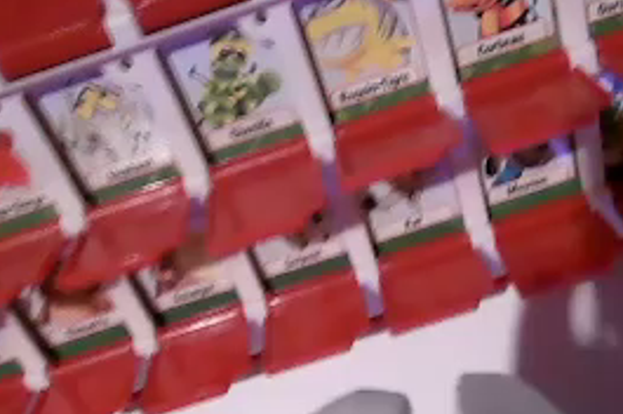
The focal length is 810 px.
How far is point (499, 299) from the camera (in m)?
0.232
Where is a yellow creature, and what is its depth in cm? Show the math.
Position in the image: (356, 34)
Edges: (318, 57), (398, 17)
Apparent size = sqrt((398 - 318)**2 + (57 - 17)**2) = 89 px
Real size ~ 2.0 cm
Distance = focal length * real size / apparent size = 810 * 2.0 / 89 = 18.2 cm
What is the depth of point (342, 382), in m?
0.234
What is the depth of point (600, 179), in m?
0.211
